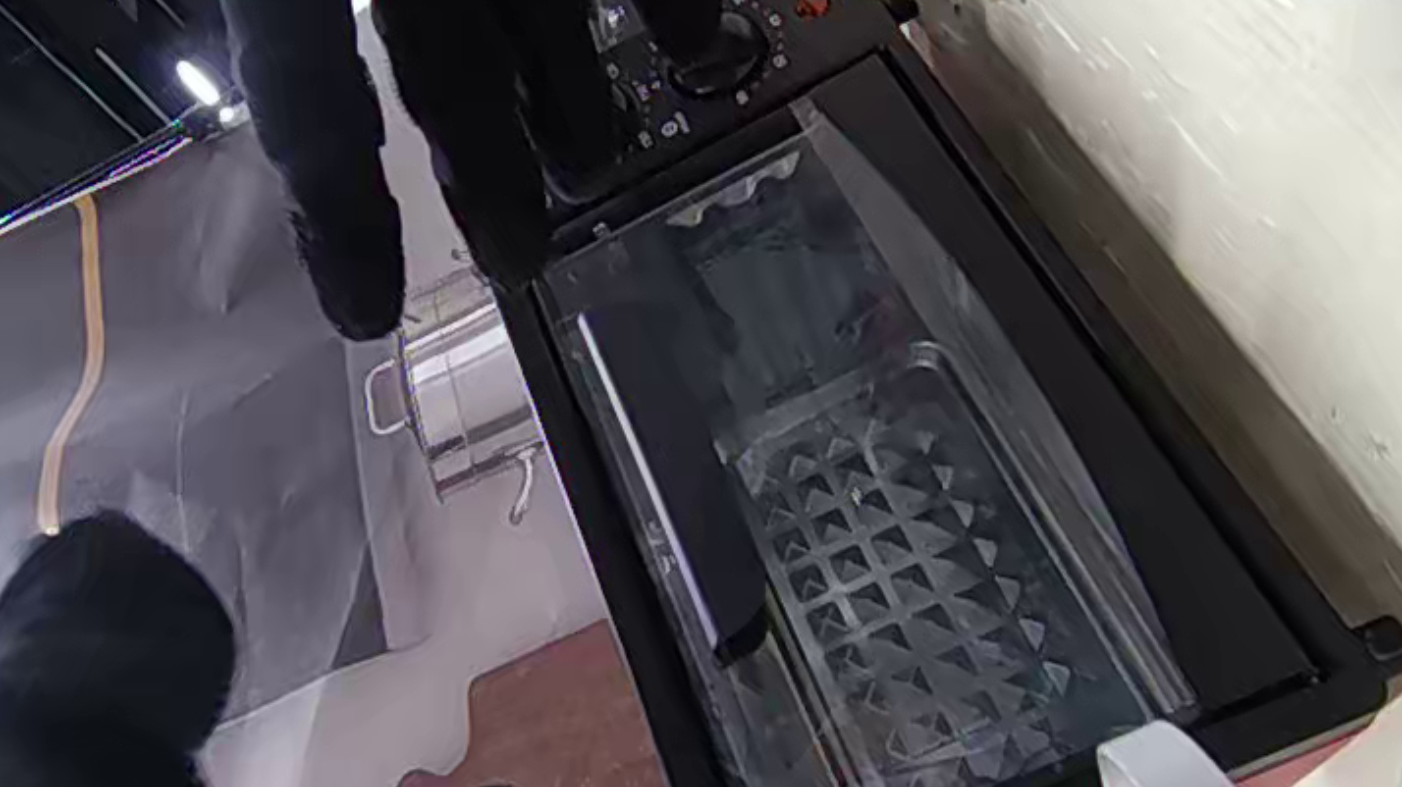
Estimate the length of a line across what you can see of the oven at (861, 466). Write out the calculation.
True size ≈ 17.8 cm
Opposite edges: (614, 631), (1100, 308)
Size in the image = √((1100 - 614)² + (631 - 308)²) = 584 px
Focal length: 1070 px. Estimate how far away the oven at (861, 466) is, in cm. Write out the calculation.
Depth = focal length × true size / size in the image = 1070 × 17.8 / 584 = 32.6 cm
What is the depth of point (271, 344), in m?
0.92
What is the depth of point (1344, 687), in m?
0.26
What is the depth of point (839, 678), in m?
0.31
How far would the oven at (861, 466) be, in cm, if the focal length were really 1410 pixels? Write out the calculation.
Depth = focal length × true size / size in the image = 1410 × 17.8 / 584 = 43.0 cm
